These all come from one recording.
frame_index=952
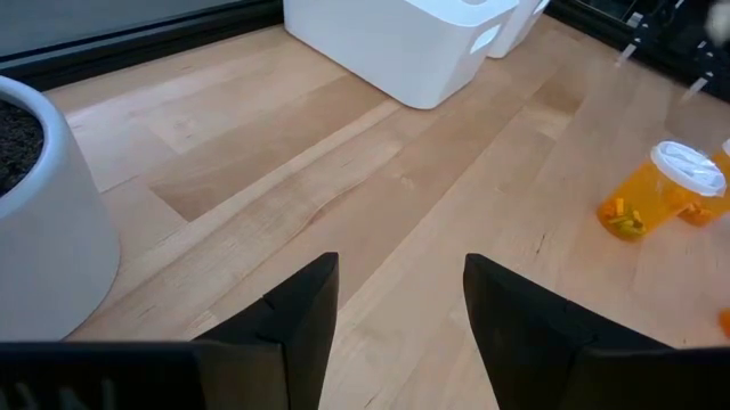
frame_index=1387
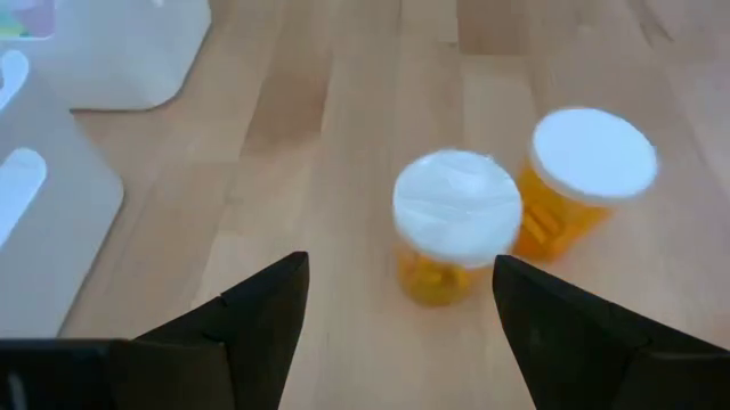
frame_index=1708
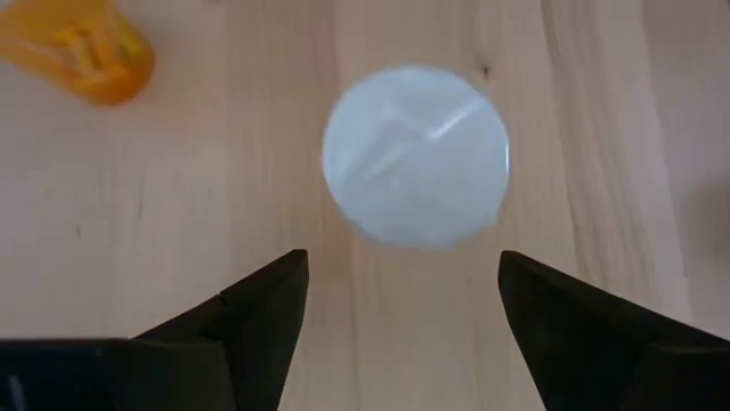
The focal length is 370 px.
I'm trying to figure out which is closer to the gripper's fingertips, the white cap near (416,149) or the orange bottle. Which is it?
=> white cap
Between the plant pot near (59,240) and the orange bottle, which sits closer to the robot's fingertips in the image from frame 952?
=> plant pot
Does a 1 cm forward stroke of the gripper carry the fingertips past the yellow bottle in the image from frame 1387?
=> no
